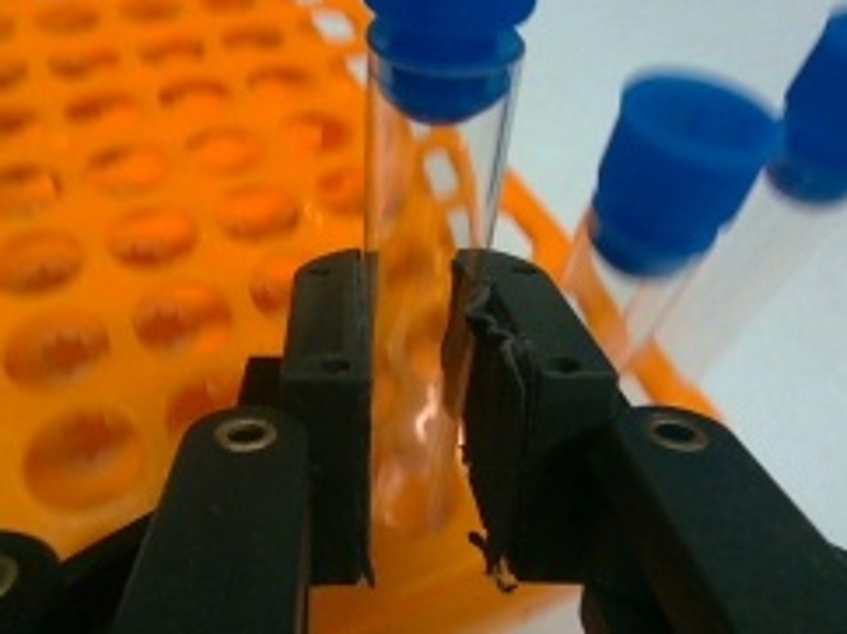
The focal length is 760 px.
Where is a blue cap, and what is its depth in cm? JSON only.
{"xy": [694, 138], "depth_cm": 7.6}
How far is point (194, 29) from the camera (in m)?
0.21
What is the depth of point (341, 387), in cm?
7.7
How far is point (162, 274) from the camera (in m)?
0.15
